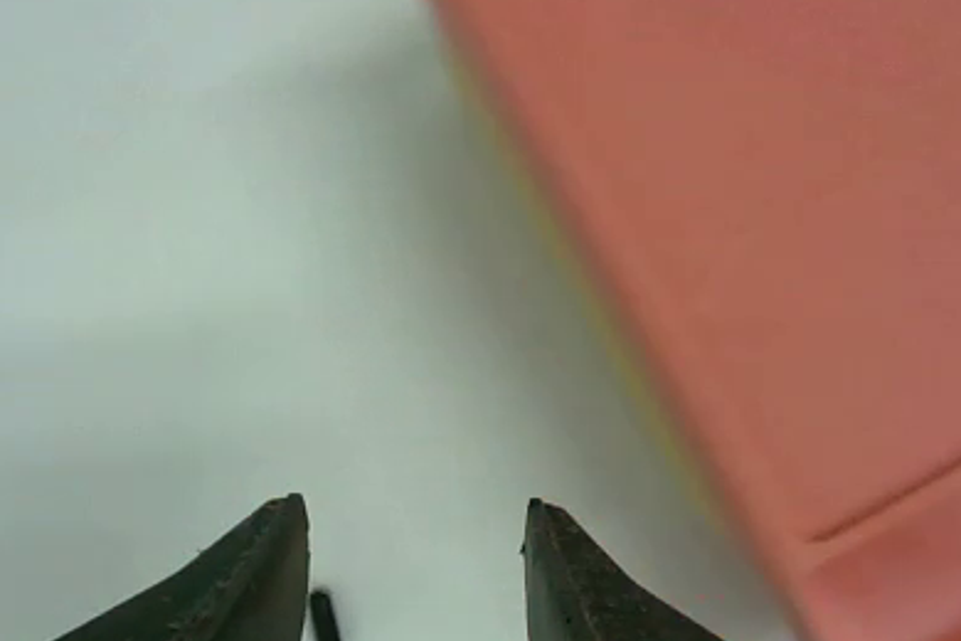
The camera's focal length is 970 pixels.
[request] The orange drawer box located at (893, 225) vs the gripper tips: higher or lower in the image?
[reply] higher
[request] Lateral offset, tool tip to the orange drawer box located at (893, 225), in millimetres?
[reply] 123 to the right
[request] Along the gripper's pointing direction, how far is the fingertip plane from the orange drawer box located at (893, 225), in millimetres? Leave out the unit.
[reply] 115
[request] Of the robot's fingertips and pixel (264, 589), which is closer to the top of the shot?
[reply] the robot's fingertips
